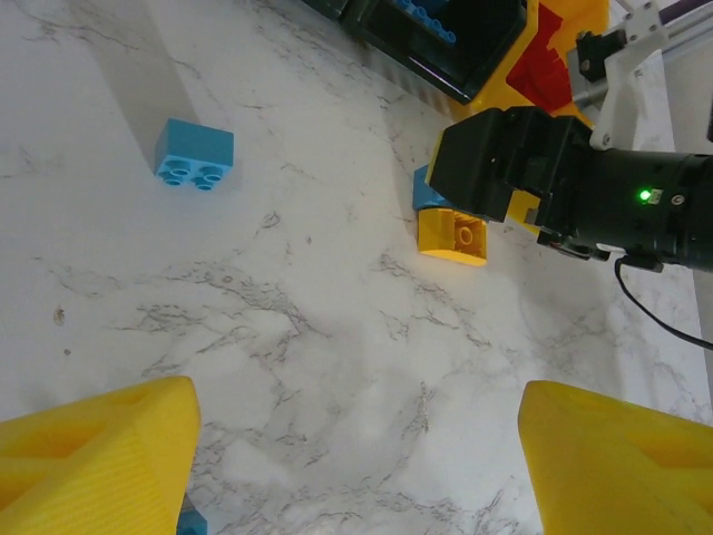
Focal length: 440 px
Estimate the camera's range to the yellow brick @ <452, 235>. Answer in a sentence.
In this image, the depth of the yellow brick @ <452, 235> is roughly 0.312 meters.
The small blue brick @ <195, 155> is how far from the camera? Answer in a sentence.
The range from the camera to the small blue brick @ <195, 155> is 0.207 meters.
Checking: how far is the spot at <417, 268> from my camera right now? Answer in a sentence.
Looking through the camera, the spot at <417, 268> is about 0.319 meters away.
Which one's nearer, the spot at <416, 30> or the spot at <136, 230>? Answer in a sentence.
Comparing how far the spot at <416, 30> and the spot at <136, 230> are from the camera, the nearer is the spot at <136, 230>.
